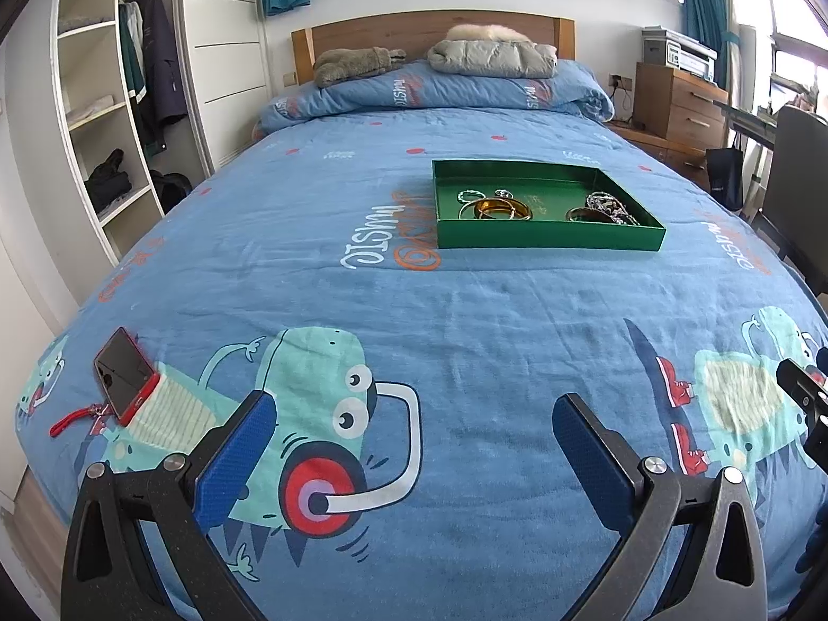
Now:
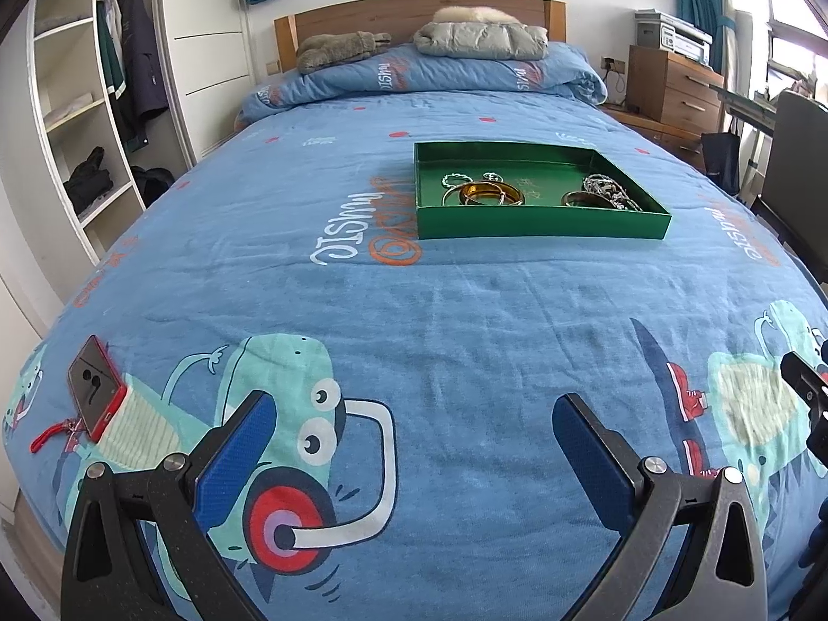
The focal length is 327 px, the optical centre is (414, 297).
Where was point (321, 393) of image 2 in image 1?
[354, 377]
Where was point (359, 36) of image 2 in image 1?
[375, 52]
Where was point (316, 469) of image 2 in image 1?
[350, 442]
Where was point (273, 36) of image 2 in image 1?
[290, 48]
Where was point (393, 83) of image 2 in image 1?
[408, 99]
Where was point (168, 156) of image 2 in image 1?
[186, 162]
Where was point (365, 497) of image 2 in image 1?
[393, 465]
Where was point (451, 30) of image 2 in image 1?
[464, 48]
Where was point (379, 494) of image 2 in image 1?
[406, 462]
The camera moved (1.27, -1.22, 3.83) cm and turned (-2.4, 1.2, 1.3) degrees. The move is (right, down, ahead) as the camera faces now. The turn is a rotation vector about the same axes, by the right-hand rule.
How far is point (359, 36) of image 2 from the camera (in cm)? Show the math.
Match in image 1: (375, 52)
Lens distortion: too large to triangulate
Estimated depth: about 102.4 cm
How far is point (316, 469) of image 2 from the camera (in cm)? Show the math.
Match in image 1: (350, 442)
Lens distortion: too large to triangulate
Estimated depth: about 17.4 cm
